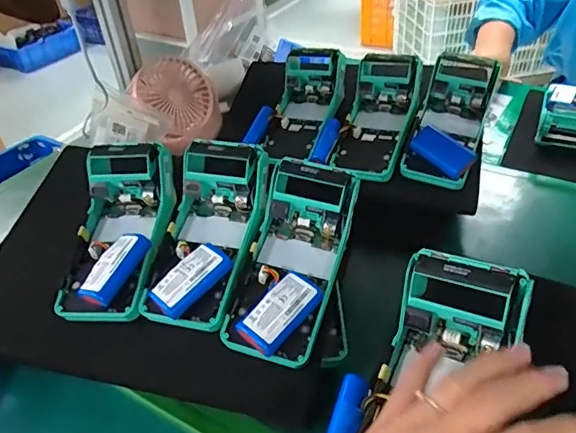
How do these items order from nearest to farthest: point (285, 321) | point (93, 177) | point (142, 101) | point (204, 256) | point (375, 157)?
point (285, 321) < point (204, 256) < point (93, 177) < point (375, 157) < point (142, 101)

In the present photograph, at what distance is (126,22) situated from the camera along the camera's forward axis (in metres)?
0.908

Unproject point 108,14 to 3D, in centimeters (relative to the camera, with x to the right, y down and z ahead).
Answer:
(-32.6, -36.7, 87.7)

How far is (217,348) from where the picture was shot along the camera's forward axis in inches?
16.31

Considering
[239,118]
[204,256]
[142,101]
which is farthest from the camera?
[239,118]

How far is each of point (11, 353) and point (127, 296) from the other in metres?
0.120

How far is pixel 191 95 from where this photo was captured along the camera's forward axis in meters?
0.723

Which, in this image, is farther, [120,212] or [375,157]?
[375,157]

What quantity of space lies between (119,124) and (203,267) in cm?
29.5

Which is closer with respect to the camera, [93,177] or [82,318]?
[82,318]

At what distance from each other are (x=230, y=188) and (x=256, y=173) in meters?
0.030

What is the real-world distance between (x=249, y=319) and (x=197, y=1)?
690 millimetres

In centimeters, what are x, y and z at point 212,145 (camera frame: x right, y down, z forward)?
(-7.1, -6.6, 45.1)

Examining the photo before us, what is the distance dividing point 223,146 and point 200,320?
16.1 cm

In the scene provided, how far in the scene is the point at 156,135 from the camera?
2.027 feet

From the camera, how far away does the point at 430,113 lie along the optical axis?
1.969 ft

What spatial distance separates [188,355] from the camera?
0.420 meters

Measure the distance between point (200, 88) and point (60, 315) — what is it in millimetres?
411

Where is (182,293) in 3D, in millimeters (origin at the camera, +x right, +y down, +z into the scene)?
(-85, 62, 390)

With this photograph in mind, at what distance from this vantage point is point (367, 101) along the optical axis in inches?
25.22

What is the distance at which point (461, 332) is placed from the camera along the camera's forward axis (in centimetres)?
32.4

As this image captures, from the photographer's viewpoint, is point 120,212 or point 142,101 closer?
point 120,212

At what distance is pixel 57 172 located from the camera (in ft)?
1.764
